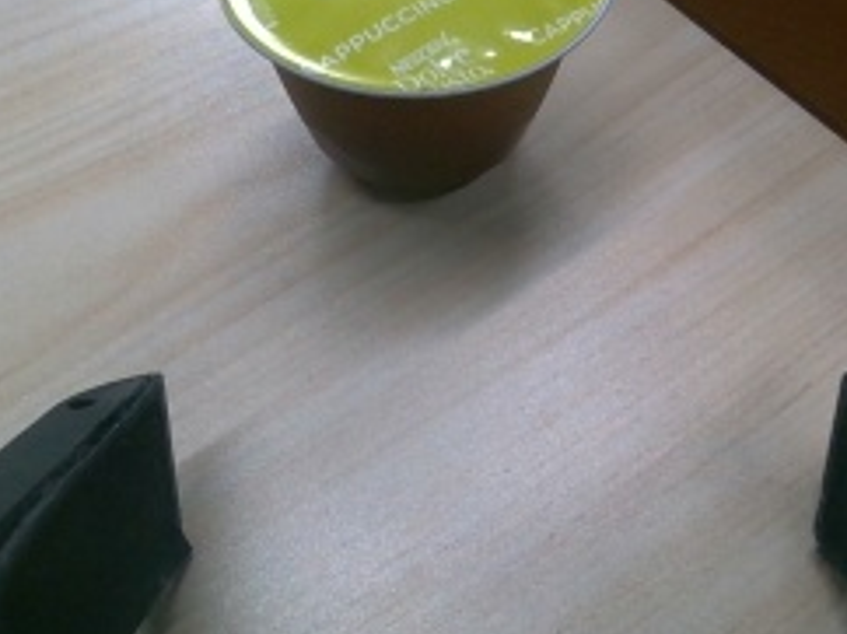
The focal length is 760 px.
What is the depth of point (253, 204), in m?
0.129
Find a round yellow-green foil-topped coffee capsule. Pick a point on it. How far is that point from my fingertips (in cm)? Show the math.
Where the fingertips would meet: at (485, 415), depth ~ 11.4 cm
Round yellow-green foil-topped coffee capsule: at (386, 19), depth ~ 9.6 cm
Ahead = object depth - fingertip depth = 9.6 - 11.4 = -1.8 cm
Right of the fingertips ~ -1.4 cm
Down from the fingertips ~ -5.1 cm
Straight-line distance = sqrt(ahead**2 + right**2 + down**2) = sqrt((-1.8)**2 + (-1.4)**2 + (-5.1)**2) = 5.6 cm
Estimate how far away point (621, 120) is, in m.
0.138
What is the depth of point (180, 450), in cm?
10.9
